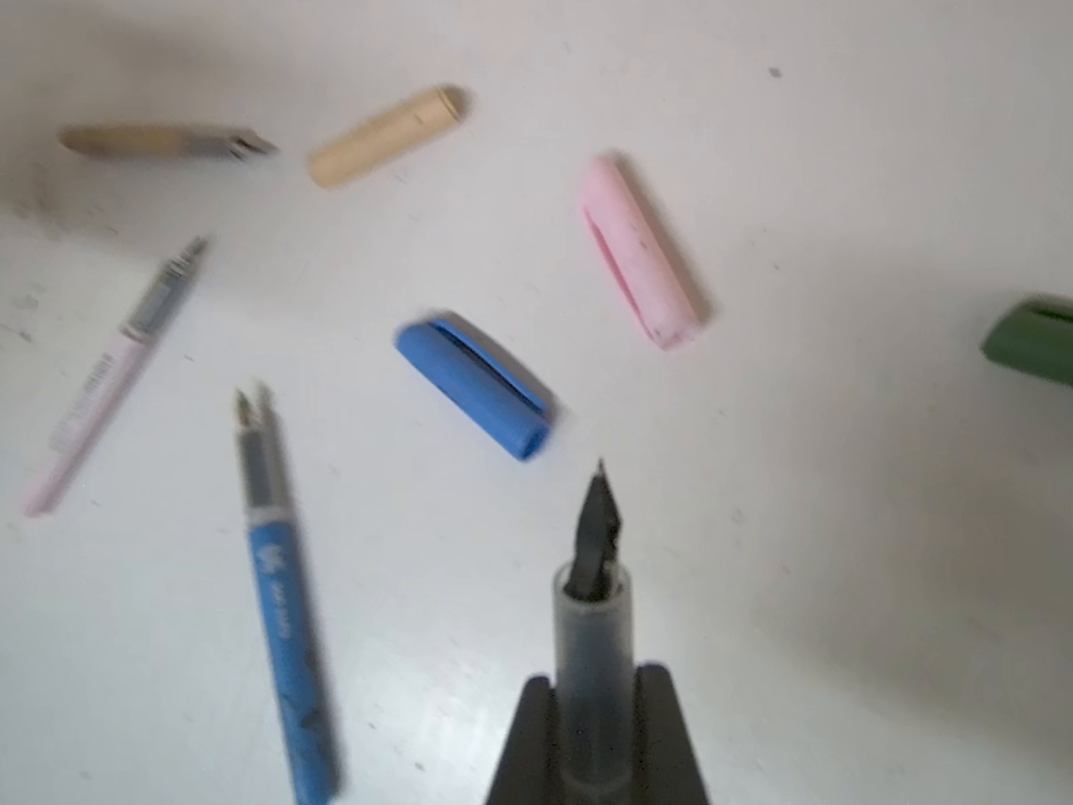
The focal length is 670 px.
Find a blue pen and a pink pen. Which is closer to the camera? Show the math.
Blue pen: at (269, 515), depth ≈ 21.8 cm
Pink pen: at (122, 360), depth ≈ 25.6 cm
Comparison: 21.8 < 25.6
Answer: blue pen
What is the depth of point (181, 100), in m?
0.290
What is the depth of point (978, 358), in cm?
16.3
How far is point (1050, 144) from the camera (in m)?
0.168
